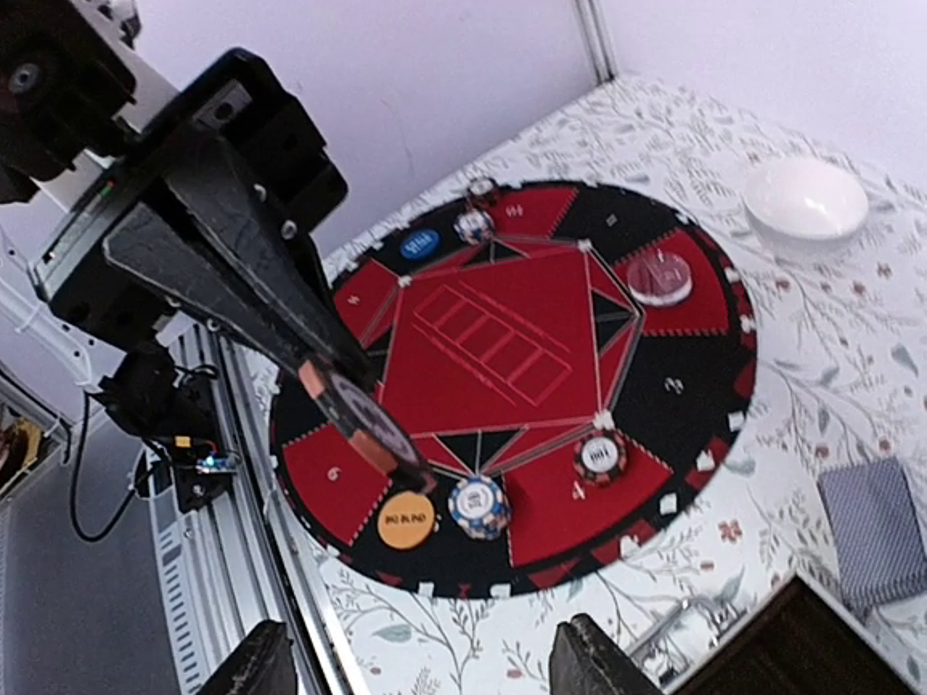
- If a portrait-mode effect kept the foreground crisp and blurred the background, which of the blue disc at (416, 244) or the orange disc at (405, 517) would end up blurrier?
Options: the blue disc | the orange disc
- the blue disc
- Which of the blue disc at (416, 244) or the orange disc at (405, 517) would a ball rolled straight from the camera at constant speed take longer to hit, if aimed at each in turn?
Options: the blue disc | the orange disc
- the blue disc
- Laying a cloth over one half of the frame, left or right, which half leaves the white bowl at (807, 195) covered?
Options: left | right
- right
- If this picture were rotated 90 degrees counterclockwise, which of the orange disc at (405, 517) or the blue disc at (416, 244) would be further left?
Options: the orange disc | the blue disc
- the blue disc
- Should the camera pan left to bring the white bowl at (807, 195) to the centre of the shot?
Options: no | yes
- no
